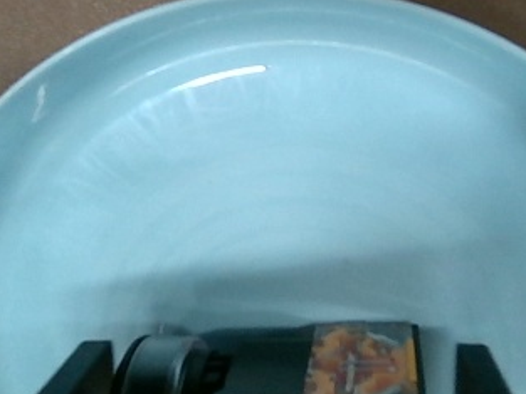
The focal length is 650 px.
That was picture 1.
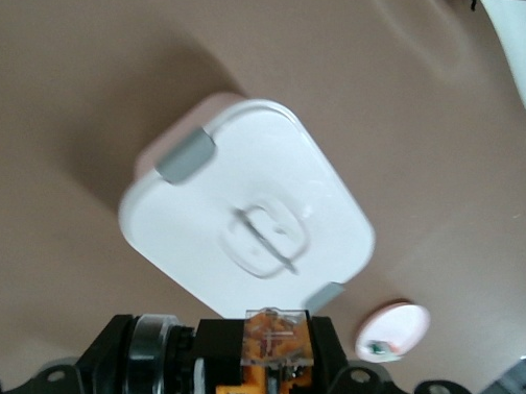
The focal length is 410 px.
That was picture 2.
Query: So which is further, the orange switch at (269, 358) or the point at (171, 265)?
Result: Probably the point at (171, 265).
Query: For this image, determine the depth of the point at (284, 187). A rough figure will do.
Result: 19 inches, roughly.
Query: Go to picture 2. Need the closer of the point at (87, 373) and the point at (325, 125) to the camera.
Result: The point at (87, 373) is in front.
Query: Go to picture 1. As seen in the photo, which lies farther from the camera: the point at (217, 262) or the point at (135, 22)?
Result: That's the point at (217, 262).
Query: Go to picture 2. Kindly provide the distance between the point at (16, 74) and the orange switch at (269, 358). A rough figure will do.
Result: 19 inches
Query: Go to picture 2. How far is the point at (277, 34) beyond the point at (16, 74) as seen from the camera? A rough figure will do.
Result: Around 3 inches deeper.
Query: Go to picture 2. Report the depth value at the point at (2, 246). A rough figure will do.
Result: I'd estimate 22 inches.
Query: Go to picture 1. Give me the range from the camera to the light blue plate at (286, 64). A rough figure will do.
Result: Its depth is about 5 inches.
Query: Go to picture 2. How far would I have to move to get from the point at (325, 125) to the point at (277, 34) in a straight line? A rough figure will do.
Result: 7 inches
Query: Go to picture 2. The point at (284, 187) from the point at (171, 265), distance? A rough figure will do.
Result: 7 inches or so.
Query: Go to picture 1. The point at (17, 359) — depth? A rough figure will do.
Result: Around 7 inches.
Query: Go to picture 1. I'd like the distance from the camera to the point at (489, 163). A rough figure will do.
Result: 5 inches or so.
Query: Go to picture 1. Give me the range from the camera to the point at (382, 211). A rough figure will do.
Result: It's about 6 inches away.
